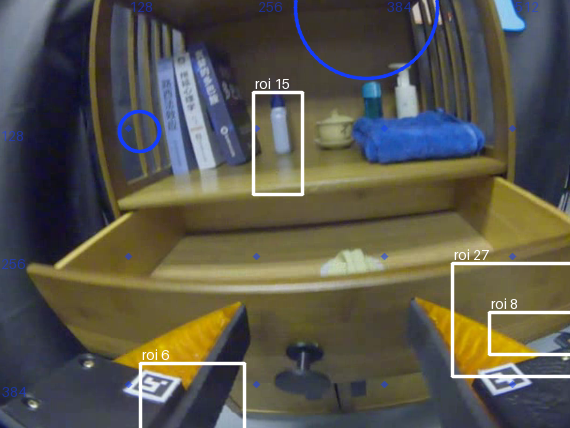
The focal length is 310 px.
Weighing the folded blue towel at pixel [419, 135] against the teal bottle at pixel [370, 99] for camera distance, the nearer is the folded blue towel.
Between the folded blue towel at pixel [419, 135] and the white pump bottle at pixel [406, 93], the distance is 22.3 centimetres.
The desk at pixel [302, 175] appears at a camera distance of 40.2 centimetres.
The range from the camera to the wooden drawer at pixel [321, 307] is 17.4 centimetres.
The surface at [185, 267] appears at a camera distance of 43.0 centimetres.
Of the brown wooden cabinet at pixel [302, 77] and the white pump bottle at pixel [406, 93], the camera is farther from the brown wooden cabinet.
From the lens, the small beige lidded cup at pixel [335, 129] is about 54.6 centimetres away.
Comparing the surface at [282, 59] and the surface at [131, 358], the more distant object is the surface at [282, 59].
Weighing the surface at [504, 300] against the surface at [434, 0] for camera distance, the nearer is the surface at [504, 300].
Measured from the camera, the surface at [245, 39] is 59.0 centimetres away.
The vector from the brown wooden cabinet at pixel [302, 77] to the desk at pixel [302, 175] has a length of 35.5 centimetres.
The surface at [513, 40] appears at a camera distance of 55.9 centimetres.
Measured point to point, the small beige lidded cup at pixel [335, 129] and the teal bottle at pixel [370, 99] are 10.2 centimetres apart.
